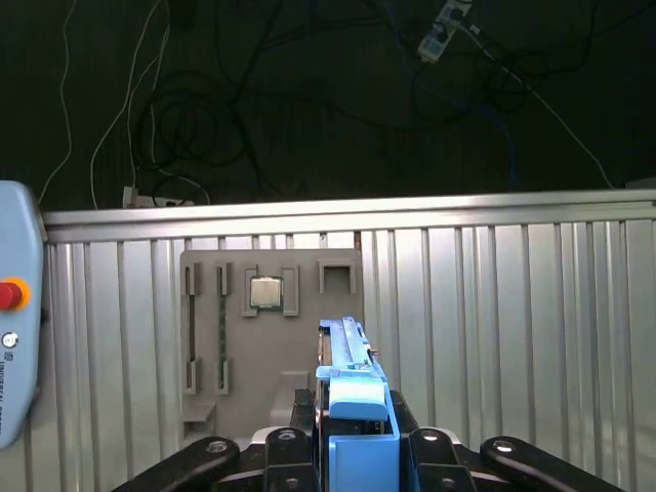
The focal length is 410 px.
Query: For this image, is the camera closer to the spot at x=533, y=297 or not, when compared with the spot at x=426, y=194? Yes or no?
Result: Yes
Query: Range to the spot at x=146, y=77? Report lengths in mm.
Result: Roughly 1318 mm
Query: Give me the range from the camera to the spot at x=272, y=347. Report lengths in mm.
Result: Roughly 467 mm
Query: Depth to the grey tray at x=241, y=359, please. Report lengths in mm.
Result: Roughly 467 mm
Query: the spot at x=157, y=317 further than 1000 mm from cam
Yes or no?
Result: No
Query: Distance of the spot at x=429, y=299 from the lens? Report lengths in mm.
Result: Roughly 480 mm
